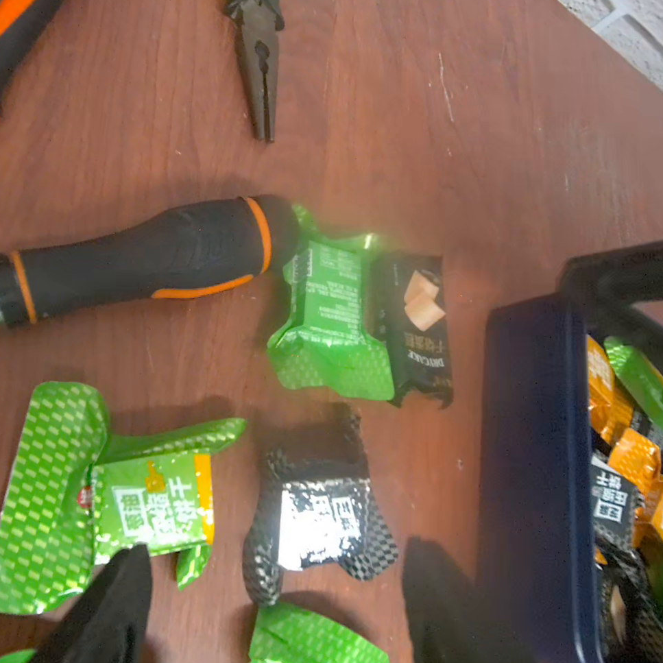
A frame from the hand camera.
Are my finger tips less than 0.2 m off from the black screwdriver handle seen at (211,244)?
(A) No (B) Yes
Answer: (B) Yes
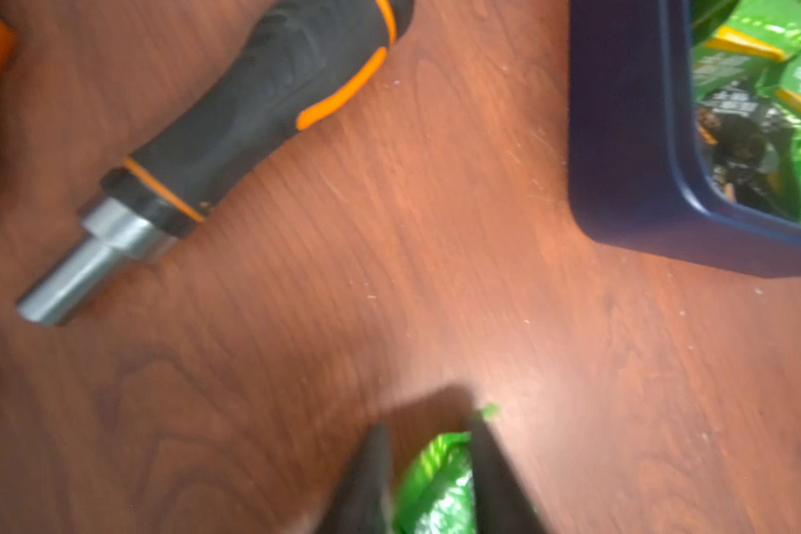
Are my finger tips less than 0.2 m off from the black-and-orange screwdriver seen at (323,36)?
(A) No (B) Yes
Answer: (B) Yes
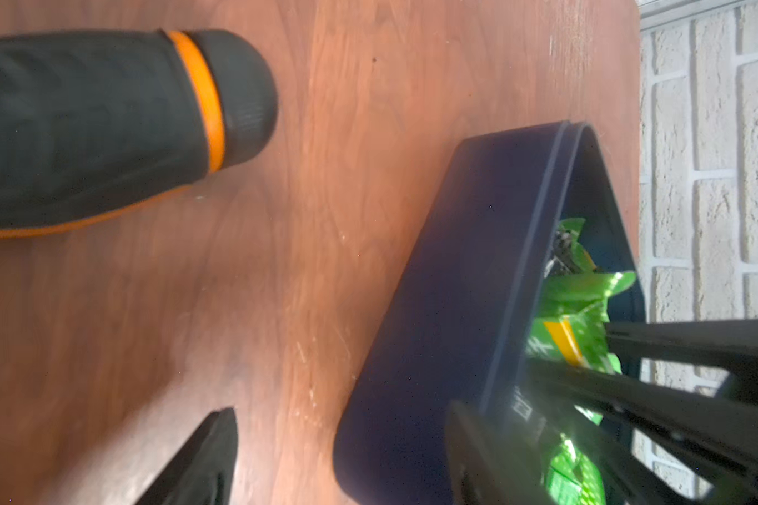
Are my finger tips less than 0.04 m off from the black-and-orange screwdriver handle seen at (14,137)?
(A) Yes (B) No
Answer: (B) No
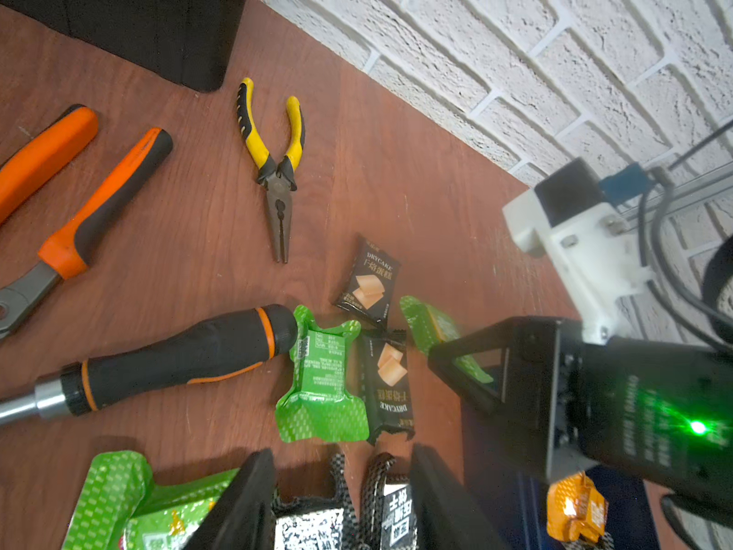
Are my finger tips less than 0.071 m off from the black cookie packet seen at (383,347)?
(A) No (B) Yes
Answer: (A) No
